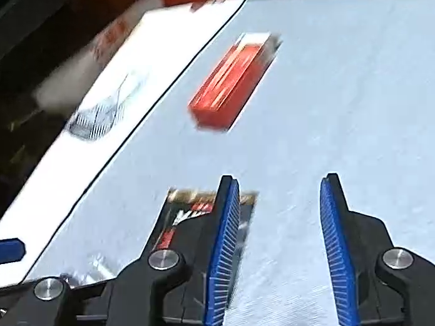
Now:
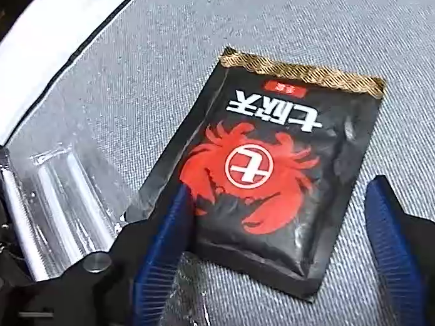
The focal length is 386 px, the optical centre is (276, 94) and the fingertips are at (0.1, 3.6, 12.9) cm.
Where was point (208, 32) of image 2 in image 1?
[163, 174]
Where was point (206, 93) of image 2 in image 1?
[162, 216]
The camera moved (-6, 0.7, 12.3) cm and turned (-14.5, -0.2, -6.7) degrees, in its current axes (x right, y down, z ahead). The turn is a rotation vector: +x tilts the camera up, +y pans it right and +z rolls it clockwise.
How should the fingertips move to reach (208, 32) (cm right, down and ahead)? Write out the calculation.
Match in image 1: (163, 174)
Lens distortion: too large to triangulate
Depth by eye ≈ 19.1 cm
Right of the camera ≈ -3.5 cm
Down from the camera ≈ -3.2 cm
From the fingertips = (right, down, depth) - fingertips = (-3.5, -3.2, 19.1) - (0.1, 3.6, 12.9) = (-3.6, -6.8, 6.2) cm
Would the fingertips close on that exact spot? no
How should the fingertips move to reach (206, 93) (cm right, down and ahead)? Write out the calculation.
Match in image 1: (162, 216)
Lens distortion: too large to triangulate
Depth by eye ≈ 16.3 cm
Right of the camera = (x - centre x) · depth / focal length = (206 - 276) · 16.3 / 386 = -3.0 cm
Down from the camera = (y - centre y) · depth / focal length = (93 - 94) · 16.3 / 386 = 0.0 cm
From the fingertips = (right, down, depth) - fingertips = (-3.0, 0.0, 16.3) - (0.1, 3.6, 12.9) = (-3.1, -3.6, 3.4) cm
Would the fingertips close on that exact spot? no
